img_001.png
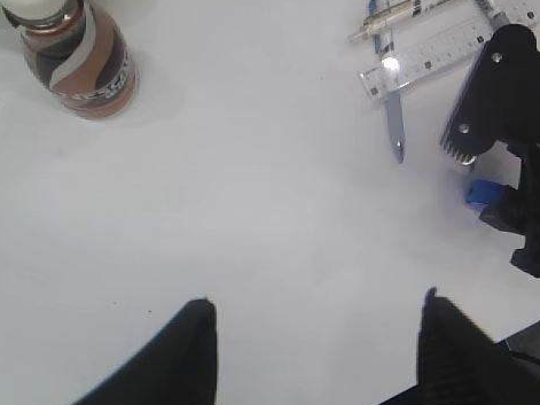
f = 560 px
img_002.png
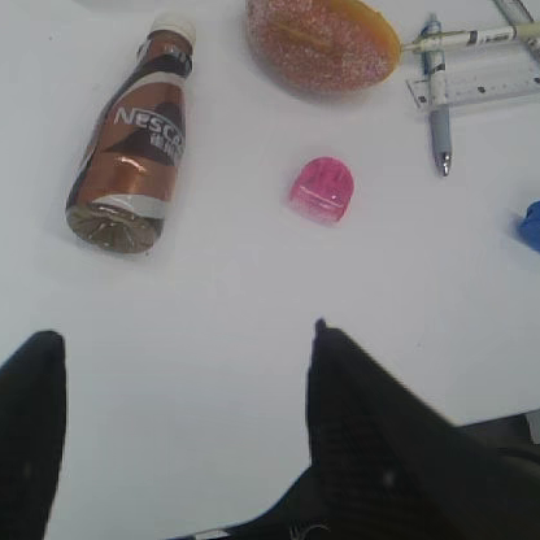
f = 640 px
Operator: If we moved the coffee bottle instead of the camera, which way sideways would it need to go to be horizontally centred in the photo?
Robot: Right.
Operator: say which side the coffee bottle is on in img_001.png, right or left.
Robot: Left.
